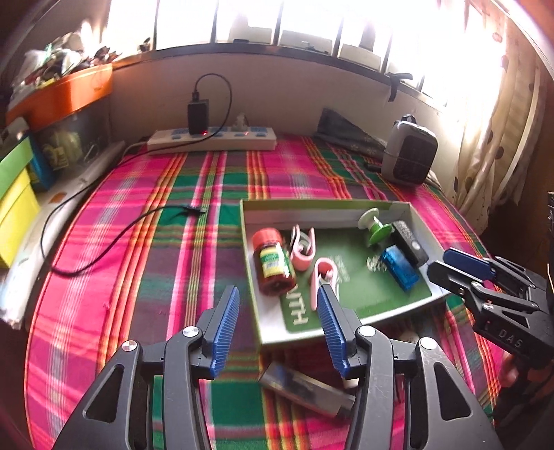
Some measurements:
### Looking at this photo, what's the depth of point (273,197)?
28.8 cm

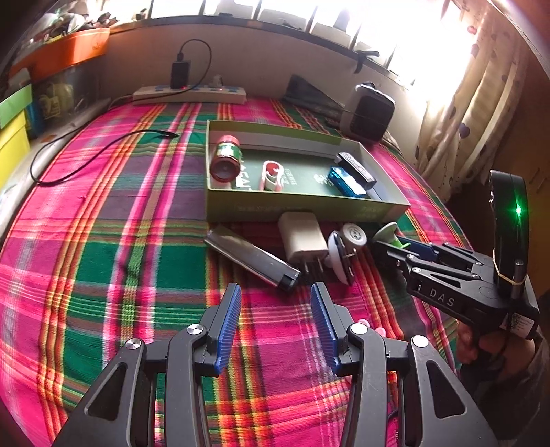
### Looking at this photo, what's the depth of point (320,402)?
10.5 cm

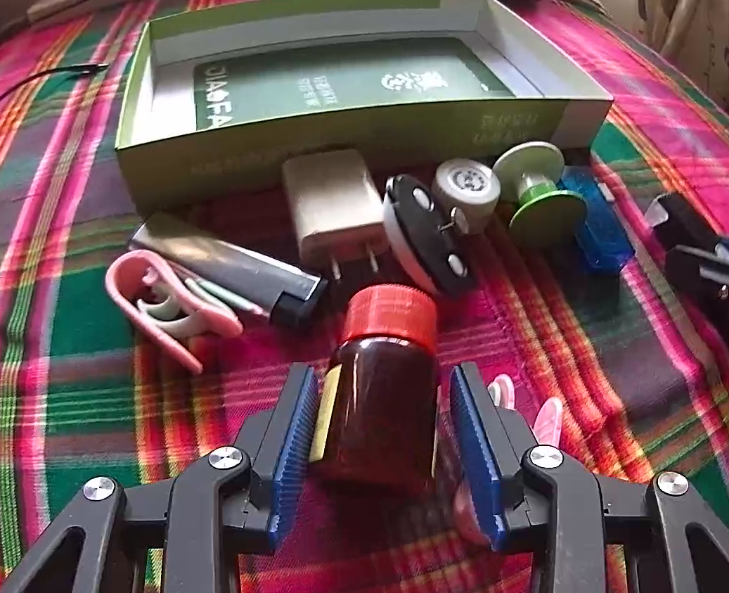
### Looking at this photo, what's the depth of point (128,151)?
13.5 cm

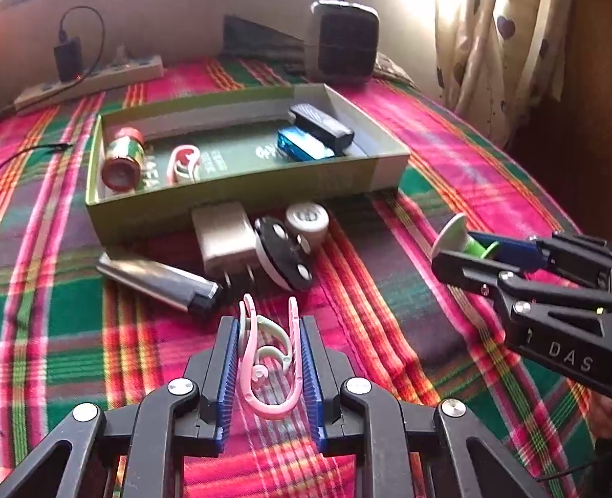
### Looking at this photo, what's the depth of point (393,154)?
23.5 cm

